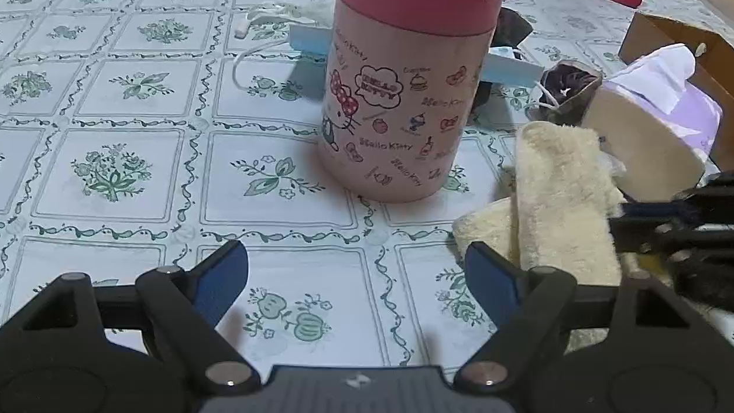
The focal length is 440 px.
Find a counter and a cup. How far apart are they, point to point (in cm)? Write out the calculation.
Counter: pixel (135, 135), depth ≈ 25.4 cm
Cup: pixel (404, 64), depth ≈ 19.9 cm
Difference in the image plane ≈ 16.6 cm
Depth difference = 25.4 - 19.9 = 5.5 cm
Total distance = √(difference in the image plane² + depth difference²) = √(16.6² + 5.5²) = 17.5 cm
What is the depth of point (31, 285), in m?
0.164
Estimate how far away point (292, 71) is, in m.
0.332
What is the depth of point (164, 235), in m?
0.205
